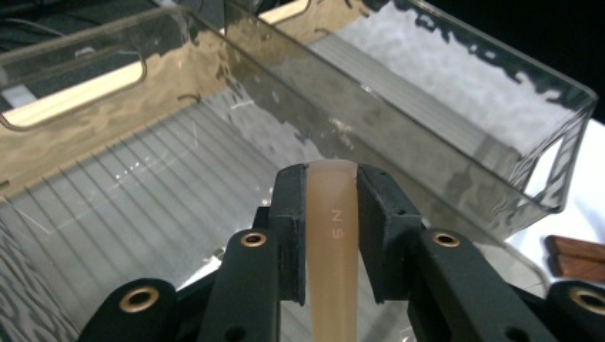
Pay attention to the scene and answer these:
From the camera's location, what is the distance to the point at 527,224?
17.0 cm

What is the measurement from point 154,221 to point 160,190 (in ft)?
0.076

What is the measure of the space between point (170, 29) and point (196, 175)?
3.96 inches

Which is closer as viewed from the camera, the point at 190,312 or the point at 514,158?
the point at 190,312

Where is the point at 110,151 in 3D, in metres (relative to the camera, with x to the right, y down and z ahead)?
(-0.136, -0.014, 0.217)

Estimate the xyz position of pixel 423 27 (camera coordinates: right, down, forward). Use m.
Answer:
(0.114, -0.136, 0.291)

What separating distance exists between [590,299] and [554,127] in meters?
0.265

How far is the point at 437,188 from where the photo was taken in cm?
19.1

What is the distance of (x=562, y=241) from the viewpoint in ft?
0.753

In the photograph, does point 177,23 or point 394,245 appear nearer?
point 394,245

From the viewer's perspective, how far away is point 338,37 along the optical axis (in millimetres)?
360

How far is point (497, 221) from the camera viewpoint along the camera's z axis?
0.177 m

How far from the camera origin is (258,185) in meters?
0.220

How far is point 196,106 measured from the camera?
25.3 centimetres

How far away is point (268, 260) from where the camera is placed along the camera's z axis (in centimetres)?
6.3

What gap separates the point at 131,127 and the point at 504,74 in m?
0.310

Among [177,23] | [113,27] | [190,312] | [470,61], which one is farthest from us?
[470,61]

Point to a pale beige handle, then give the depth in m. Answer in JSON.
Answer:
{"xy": [333, 241], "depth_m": 0.077}
